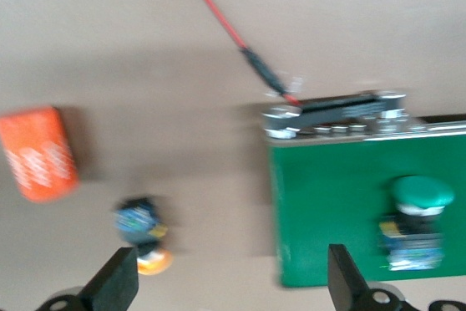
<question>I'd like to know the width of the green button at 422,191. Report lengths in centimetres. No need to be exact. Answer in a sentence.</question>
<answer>The span of the green button at 422,191 from edge to edge is 3 centimetres.</answer>
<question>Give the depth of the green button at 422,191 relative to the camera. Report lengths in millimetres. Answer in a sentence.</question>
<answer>The estimated depth of the green button at 422,191 from the camera is 269 millimetres.</answer>
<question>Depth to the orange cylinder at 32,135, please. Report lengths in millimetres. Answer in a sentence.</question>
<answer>Measured from the camera, the orange cylinder at 32,135 is 286 millimetres away.</answer>
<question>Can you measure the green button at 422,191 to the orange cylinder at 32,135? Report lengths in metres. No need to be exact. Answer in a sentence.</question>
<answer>Measured in 3D, the distance from the green button at 422,191 to the orange cylinder at 32,135 is 0.34 metres.</answer>
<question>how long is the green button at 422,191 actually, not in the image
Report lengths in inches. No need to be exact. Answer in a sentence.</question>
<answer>The estimate for the length of the green button at 422,191 is 2 inches.</answer>
